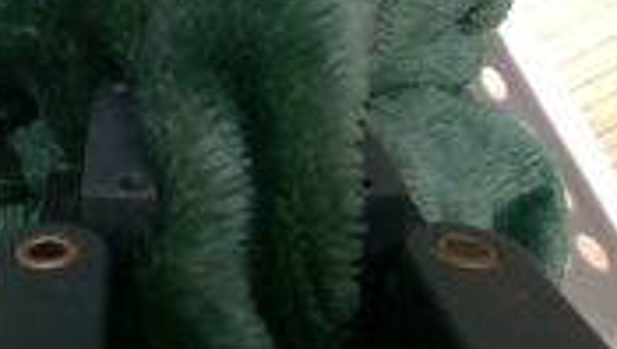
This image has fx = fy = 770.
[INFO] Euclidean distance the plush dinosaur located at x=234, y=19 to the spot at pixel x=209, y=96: 0.8 cm
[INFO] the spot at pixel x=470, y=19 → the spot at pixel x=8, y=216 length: 8.0 cm
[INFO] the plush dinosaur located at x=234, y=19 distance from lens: 7.7 cm
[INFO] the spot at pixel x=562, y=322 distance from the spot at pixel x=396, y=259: 1.6 cm
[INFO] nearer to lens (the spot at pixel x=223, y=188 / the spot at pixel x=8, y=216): the spot at pixel x=223, y=188
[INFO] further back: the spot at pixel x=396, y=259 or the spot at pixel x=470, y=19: the spot at pixel x=470, y=19
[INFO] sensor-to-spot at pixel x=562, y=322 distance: 7.1 cm
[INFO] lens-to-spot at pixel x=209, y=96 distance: 7.9 cm
